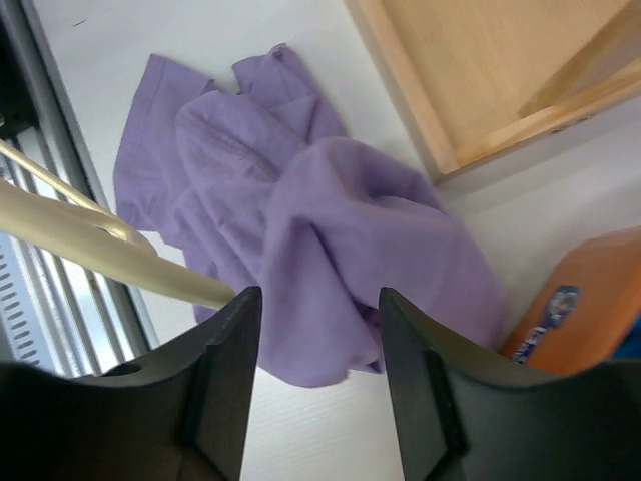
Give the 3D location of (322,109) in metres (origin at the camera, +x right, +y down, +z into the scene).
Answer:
(-0.002, -0.119, 0.344)

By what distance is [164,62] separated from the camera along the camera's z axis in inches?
15.64

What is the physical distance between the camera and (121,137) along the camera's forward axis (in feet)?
1.327

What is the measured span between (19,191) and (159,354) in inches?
2.22

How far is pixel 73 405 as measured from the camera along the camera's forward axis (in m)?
0.042

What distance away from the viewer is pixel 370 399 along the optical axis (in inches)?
14.18

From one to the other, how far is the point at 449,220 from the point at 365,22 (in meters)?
0.185

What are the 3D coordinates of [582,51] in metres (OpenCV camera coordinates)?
(0.163, -0.122, 0.245)

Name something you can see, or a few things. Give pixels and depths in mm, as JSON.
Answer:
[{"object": "t-shirt", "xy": [331, 241], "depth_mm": 256}]

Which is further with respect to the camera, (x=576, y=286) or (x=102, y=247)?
(x=576, y=286)

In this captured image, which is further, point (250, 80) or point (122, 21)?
point (122, 21)

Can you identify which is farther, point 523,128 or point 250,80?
point 250,80

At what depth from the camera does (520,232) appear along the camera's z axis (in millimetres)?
348

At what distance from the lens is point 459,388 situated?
0.207 feet

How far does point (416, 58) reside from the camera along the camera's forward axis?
0.361m

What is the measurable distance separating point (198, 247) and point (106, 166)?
172 mm

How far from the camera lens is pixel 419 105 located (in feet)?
1.031

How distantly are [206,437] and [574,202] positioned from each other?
36.8 centimetres
